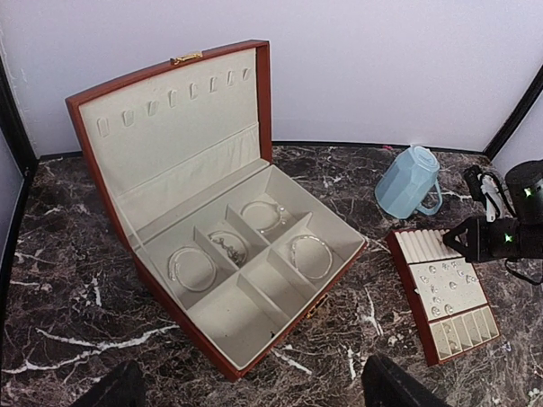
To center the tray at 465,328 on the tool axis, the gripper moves 12.3 in to the right and 8.1 in down.
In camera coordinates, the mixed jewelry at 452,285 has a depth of 15.3 in.
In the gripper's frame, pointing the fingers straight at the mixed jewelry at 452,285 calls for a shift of 12.0 in to the right and 6.6 in down.
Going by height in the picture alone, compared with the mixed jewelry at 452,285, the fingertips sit lower.
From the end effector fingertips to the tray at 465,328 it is 16.6 in.
